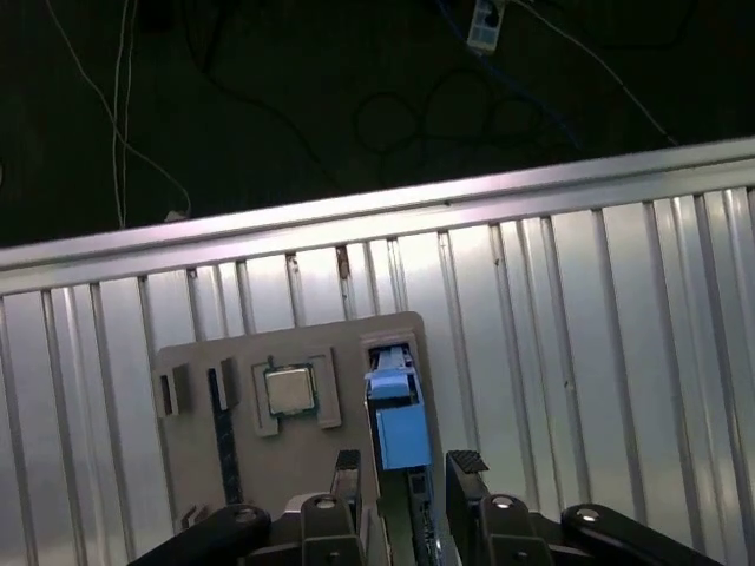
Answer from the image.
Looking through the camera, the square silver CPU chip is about 13.5 inches away.
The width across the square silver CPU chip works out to 1.3 inches.
